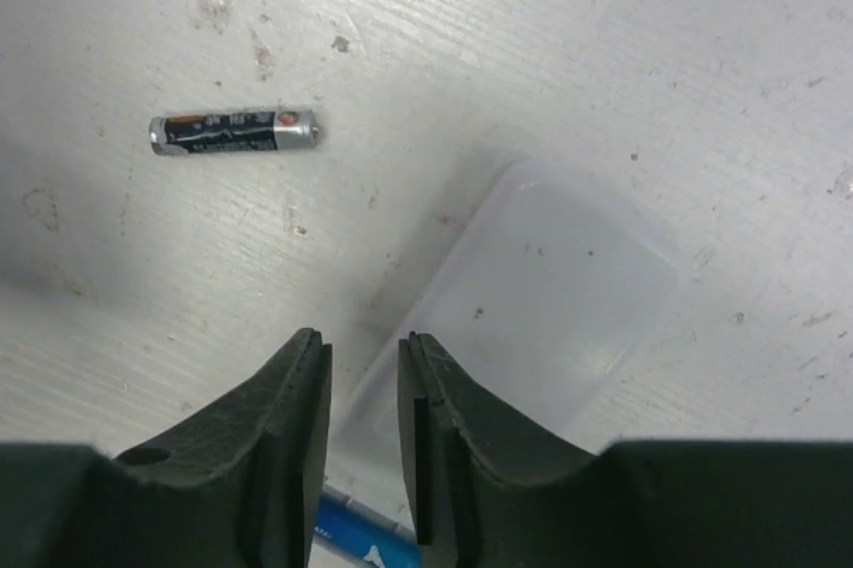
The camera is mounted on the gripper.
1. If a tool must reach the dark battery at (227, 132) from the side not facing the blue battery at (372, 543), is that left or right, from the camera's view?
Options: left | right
left
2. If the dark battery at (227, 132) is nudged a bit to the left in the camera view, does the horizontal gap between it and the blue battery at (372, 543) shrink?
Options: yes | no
no
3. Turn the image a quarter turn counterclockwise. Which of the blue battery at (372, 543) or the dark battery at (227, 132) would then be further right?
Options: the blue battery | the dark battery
the blue battery
